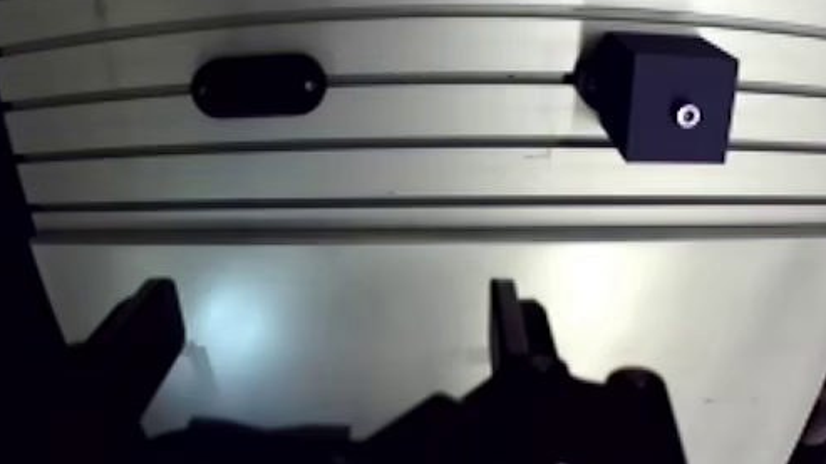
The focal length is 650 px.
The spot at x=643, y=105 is 6.8cm above the table.
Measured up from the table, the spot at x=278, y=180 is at 0.0cm.
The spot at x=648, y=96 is 6.9cm above the table.
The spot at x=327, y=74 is 0.0cm above the table.
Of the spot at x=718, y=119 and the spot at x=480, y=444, the spot at x=718, y=119 is lower.
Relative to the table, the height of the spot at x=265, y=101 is 1.7cm.
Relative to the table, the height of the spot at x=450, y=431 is 38.3cm.
